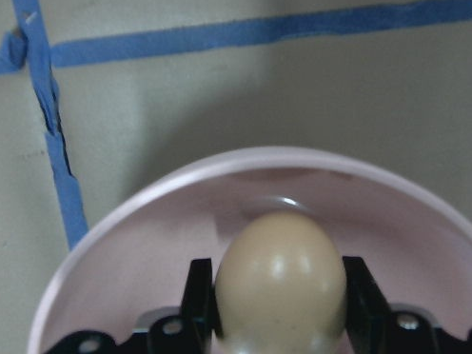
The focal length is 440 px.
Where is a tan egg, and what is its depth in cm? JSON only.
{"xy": [280, 280], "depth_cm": 12.9}
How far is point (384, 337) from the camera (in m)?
0.107
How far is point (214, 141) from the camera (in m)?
0.178
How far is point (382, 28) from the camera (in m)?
0.170
